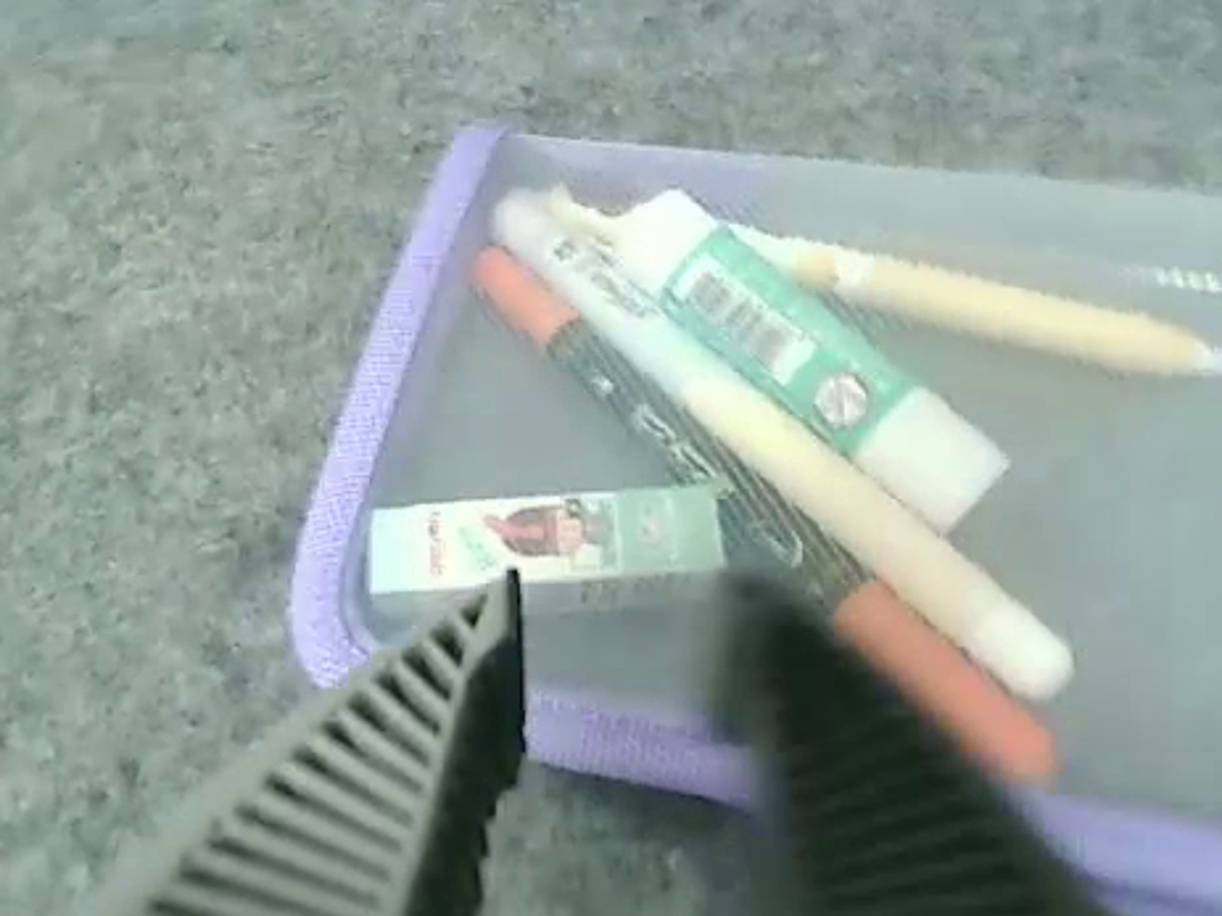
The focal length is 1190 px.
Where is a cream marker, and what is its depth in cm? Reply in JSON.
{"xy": [967, 605], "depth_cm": 19.8}
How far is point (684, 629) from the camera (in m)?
0.21
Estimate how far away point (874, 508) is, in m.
0.21
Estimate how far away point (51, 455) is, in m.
0.24
